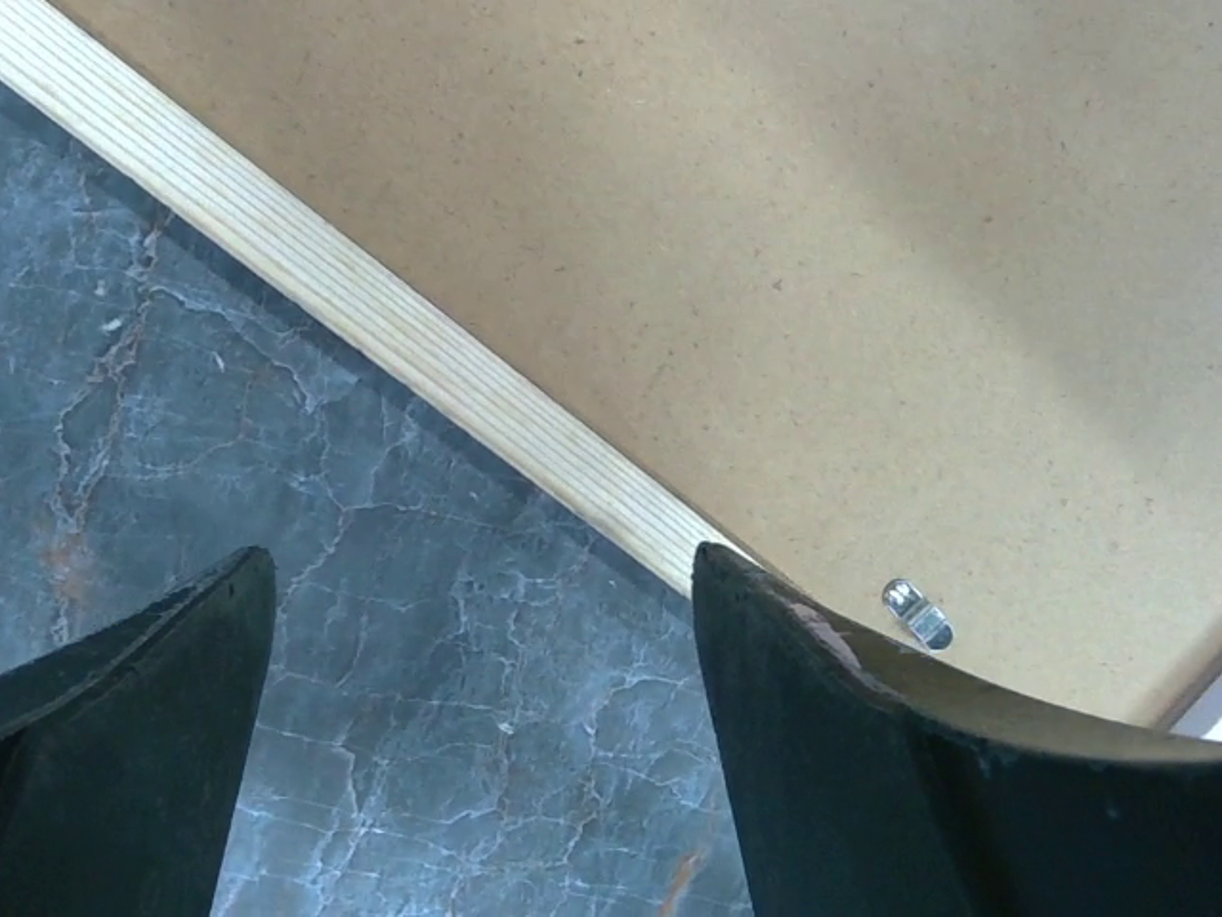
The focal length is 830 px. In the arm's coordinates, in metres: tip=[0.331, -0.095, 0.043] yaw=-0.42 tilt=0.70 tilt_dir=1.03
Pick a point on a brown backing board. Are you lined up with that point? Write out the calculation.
Brown backing board: at (862, 247)
Spot straight below the gripper: (464, 515)
Gap right in the picture ≈ 0.083 m
Gap up in the picture ≈ 0.058 m
Picture right, in the arm's axes = (cos(yaw), sin(yaw)) = (cos(-0.42), sin(-0.42)) = (0.913, -0.408)
Picture up, in the arm's axes = (-sin(yaw), cos(yaw)) = (0.408, 0.913)
Move = gap right * picture right + gap up * picture up = 0.083 * (0.913, -0.408) + 0.058 * (0.408, 0.913) = (0.099, 0.019) m
Goal = tip + move = (0.331, -0.095) + (0.099, 0.019) = (0.430, -0.076) m
Distance to move = sqrt(0.099^2 + 0.019^2) = 0.101 m
Lined up (within 0.02 m)? 0.101 >= 0.02, so no
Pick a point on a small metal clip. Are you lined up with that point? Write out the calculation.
Small metal clip: at (907, 602)
Spot straight below the gripper: (464, 515)
Gap right in the picture ≈ 0.103 m
Gap up in the picture ≈ -0.023 m
Picture right, in the arm's axes = (cos(yaw), sin(yaw)) = (cos(-0.42), sin(-0.42)) = (0.913, -0.408)
Picture up, in the arm's axes = (-sin(yaw), cos(yaw)) = (0.408, 0.913)
Move = gap right * picture right + gap up * picture up = 0.103 * (0.913, -0.408) + (-0.023) * (0.408, 0.913) = (0.085, -0.063) m
Goal = tip + move = (0.331, -0.095) + (0.085, -0.063) = (0.416, -0.158) m
Distance to move = sqrt(0.085^2 + (-0.063)^2) = 0.106 m
Lined up (within 0.02 m)? 0.106 >= 0.02, so no
